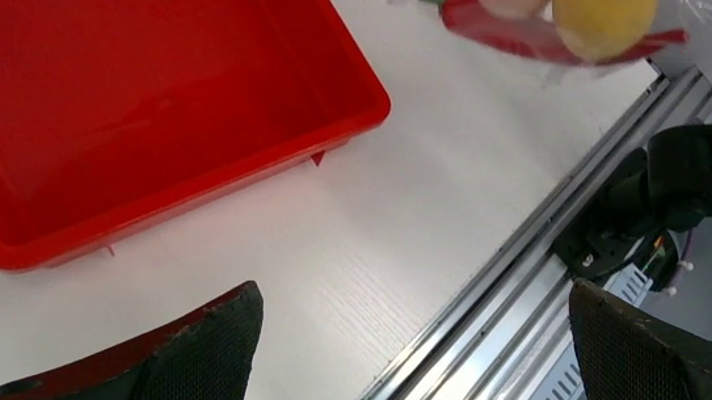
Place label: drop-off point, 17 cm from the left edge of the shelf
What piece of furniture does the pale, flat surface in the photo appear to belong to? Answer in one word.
Table
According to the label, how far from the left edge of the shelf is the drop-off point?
17 cm
Okay so which is closer to the fingers, the large red tray @ (127,71) or the spot @ (521,34)?
the spot @ (521,34)
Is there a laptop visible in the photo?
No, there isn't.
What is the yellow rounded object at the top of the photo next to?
It is next to a long red object.
The spot @ (521,346): nearer than 60 centimeters to the end effector's fingertips? Reply YES or NO.
YES
